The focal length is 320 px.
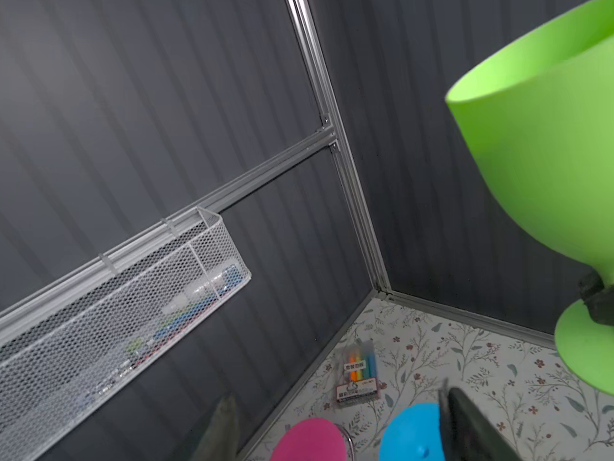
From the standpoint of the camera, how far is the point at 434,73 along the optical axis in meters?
0.556

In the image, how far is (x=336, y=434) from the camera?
0.935 ft

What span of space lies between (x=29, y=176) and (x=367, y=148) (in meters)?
0.601

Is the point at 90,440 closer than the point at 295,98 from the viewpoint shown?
Yes

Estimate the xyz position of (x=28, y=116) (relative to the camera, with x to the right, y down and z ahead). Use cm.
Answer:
(-34.9, -13.5, 44.3)

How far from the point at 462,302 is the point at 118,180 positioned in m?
0.778

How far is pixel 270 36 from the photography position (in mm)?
656

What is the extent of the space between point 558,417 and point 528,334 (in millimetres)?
172

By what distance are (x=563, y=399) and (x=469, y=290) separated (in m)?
0.282

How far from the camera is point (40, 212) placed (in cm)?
46.3

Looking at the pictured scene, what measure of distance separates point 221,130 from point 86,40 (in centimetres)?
21.4

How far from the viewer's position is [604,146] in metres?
0.097

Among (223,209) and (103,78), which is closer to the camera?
(103,78)

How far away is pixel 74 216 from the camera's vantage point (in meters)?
0.488

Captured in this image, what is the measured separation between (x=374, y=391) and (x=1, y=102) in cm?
72.2

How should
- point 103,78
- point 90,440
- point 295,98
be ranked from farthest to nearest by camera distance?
point 295,98 > point 90,440 > point 103,78

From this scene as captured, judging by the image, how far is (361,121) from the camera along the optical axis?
72.8cm

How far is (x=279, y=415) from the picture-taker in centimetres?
72.4

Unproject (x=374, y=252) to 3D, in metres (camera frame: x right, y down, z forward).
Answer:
(0.202, 0.060, 0.923)

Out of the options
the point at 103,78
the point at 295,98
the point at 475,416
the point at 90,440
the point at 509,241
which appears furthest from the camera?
the point at 295,98

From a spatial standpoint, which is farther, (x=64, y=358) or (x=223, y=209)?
(x=223, y=209)

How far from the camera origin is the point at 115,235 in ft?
1.712

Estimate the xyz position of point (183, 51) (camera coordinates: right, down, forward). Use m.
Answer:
(-0.201, -0.278, 0.552)
